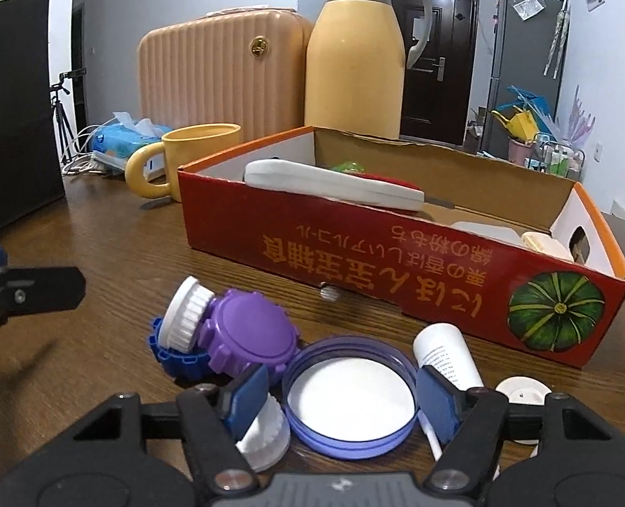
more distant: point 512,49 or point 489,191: point 512,49
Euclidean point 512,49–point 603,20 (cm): 107.0
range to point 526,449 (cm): 13.6
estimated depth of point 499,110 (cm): 238.4
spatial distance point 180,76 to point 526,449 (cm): 62.5
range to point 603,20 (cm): 117.3
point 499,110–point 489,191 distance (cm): 255.5
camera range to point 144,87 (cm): 55.0
